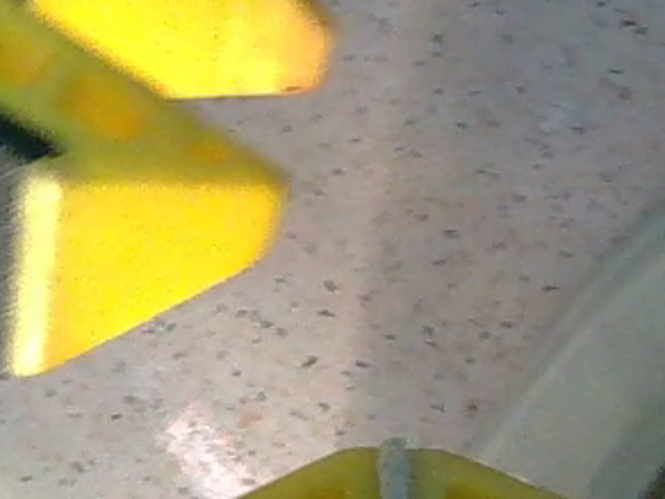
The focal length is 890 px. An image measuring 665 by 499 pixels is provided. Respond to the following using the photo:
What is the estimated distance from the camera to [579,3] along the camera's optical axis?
0.764 feet

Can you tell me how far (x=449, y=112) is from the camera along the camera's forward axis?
24.5 centimetres

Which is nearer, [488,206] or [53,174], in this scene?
[53,174]

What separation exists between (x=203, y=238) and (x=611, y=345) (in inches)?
4.06

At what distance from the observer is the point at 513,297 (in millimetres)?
235

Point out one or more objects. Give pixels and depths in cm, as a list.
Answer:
- thin white strip [388, 486]: 8.2 cm

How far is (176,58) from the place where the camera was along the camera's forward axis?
168 millimetres

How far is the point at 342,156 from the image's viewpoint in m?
0.256

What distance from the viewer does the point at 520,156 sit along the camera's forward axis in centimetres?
23.7

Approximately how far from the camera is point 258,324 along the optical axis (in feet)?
0.861

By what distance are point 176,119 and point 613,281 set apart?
114mm

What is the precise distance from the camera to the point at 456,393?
24.0 cm

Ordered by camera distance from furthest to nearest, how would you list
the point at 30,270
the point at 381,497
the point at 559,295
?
the point at 559,295
the point at 30,270
the point at 381,497

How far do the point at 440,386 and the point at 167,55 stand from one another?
0.120 m

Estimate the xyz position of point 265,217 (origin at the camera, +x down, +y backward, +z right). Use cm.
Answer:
(-0.4, -12.1, -0.9)

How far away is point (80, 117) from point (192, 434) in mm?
177

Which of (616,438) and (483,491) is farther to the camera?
(616,438)

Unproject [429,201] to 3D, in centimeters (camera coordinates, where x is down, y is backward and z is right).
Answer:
(-1.3, -24.5, 2.7)
